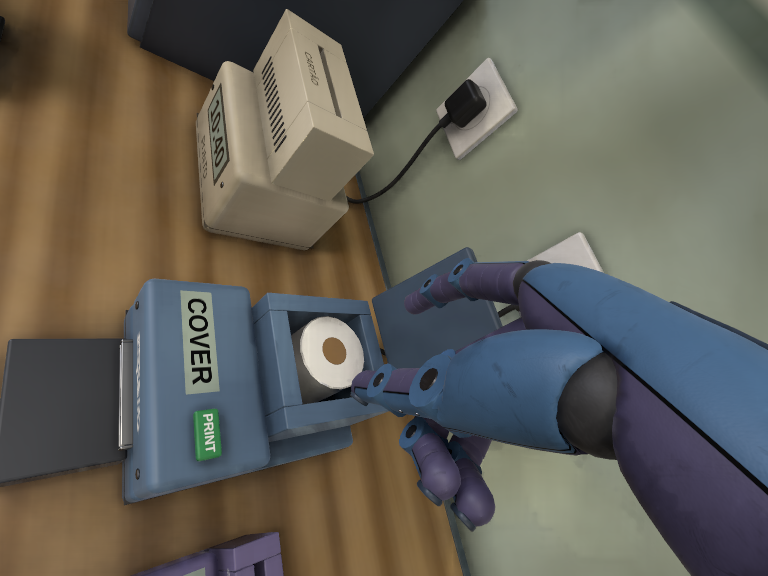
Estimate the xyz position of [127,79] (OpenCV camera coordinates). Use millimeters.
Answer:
(-263, -214, 387)

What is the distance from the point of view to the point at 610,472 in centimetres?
31.2

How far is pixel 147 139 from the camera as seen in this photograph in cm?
37.1

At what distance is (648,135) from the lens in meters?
0.316

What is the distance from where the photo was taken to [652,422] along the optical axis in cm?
6.4

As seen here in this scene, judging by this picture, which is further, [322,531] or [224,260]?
[224,260]

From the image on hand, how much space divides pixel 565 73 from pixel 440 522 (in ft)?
1.556

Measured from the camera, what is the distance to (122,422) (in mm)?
232

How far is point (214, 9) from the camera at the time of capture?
401 mm

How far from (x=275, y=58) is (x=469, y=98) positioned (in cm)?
20.5

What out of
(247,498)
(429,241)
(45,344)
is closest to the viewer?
(45,344)

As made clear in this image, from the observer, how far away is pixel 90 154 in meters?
0.327

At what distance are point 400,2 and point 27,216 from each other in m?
0.429

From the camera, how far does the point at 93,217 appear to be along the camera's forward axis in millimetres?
306

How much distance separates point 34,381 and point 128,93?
302 mm

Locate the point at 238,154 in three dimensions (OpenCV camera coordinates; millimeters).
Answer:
(-123, -113, 319)

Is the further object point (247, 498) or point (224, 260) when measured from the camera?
point (224, 260)

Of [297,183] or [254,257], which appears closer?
[297,183]

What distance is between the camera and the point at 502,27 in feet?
1.418

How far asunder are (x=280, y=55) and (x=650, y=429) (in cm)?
38.5

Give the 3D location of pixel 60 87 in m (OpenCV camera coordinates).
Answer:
(-0.289, -0.179, 0.337)

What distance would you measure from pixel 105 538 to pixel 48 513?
3.5 centimetres

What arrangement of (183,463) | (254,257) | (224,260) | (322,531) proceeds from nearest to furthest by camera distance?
(183,463), (322,531), (224,260), (254,257)
